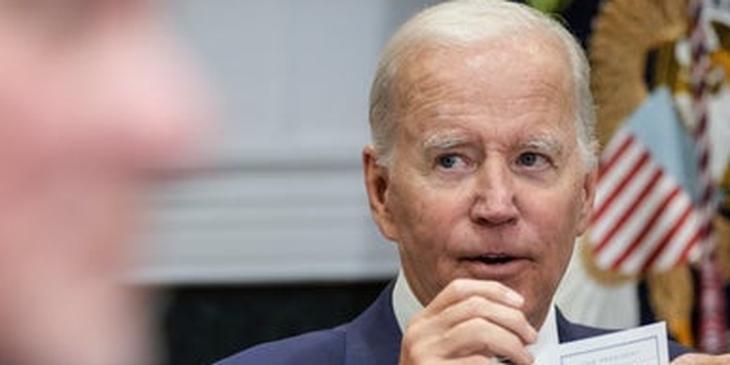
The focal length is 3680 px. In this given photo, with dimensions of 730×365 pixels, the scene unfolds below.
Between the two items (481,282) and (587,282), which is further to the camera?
(587,282)

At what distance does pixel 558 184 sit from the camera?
4918 millimetres

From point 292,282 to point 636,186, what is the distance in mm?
952

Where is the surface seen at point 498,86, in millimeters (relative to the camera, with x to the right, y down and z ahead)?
(177, -128, 4885)

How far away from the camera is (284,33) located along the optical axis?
29.1 ft

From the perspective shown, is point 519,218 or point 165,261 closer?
point 519,218

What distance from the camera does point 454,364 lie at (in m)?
4.24

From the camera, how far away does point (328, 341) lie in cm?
513

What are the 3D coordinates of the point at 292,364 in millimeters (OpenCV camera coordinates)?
(-99, 247, 5015)

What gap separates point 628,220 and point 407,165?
3.67 metres

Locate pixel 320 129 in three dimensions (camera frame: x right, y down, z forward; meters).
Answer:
(-0.11, -0.13, 8.99)

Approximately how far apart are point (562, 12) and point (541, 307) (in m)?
3.64

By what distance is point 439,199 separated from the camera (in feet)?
15.9

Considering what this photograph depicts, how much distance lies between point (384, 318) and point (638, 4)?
3.71 metres

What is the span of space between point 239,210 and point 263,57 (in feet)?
1.24

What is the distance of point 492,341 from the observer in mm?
4224

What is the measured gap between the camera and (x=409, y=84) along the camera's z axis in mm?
4956

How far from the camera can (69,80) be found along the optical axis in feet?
2.53

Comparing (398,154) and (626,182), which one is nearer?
(398,154)

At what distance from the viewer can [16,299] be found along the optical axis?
30.5 inches

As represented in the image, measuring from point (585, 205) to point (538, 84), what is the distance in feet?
1.05
